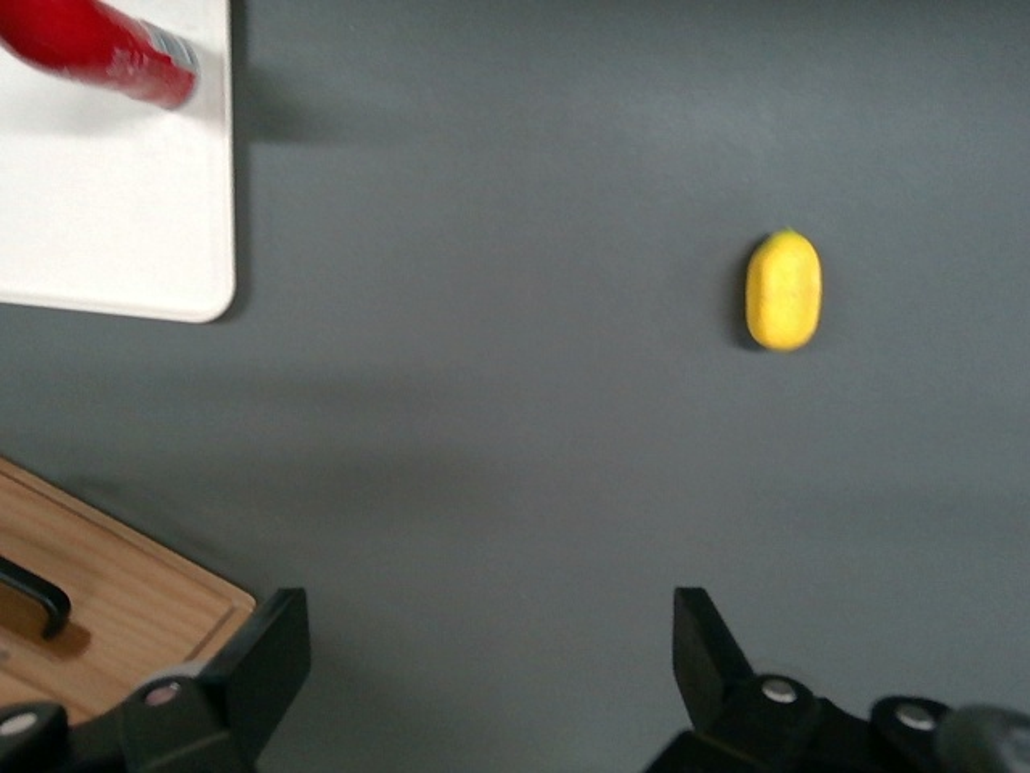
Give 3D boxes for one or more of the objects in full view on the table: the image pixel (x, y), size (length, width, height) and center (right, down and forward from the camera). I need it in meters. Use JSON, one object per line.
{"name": "yellow oval object", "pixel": [784, 281], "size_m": [0.082, 0.047, 0.043], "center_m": [0.192, -0.072, 0.453]}

